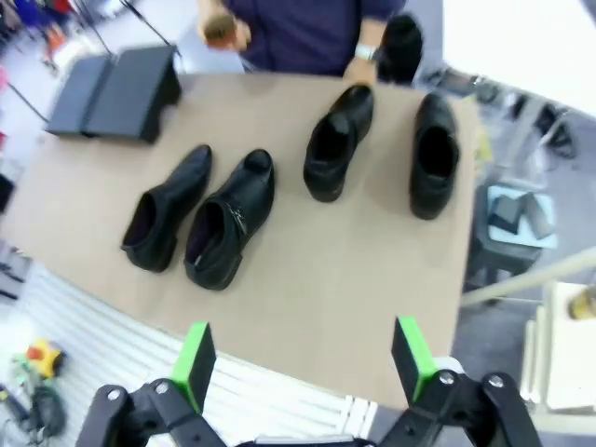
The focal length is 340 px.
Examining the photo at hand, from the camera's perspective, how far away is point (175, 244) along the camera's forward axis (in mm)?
595

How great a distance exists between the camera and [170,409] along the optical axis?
0.273ft

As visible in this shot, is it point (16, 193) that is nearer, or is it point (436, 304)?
point (436, 304)

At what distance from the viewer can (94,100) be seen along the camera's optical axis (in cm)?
73.0

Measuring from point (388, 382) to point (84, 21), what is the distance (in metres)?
4.495

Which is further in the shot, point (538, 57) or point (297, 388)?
point (538, 57)

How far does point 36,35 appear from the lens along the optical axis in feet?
10.489

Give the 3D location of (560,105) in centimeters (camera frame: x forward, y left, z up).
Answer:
(60.4, -63.7, 30.3)

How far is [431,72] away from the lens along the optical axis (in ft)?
5.807

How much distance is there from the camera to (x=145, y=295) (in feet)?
1.899

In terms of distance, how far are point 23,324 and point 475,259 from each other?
143.6 centimetres

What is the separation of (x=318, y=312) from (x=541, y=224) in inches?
33.64

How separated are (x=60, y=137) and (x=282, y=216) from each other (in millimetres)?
776

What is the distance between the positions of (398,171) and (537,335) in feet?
2.431

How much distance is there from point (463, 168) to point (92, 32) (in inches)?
156.88

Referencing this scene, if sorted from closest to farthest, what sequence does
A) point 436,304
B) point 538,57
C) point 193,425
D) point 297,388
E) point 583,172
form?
point 193,425
point 436,304
point 297,388
point 538,57
point 583,172

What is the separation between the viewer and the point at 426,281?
1.659ft

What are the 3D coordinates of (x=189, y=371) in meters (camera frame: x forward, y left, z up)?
(0.104, 0.036, -0.047)

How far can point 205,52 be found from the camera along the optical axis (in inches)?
86.86

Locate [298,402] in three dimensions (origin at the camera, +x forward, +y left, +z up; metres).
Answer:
(0.587, -0.002, -0.327)

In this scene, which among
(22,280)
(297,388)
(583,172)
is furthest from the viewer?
(22,280)

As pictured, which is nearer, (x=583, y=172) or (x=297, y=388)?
(x=297, y=388)

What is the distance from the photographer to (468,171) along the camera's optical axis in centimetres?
56.2
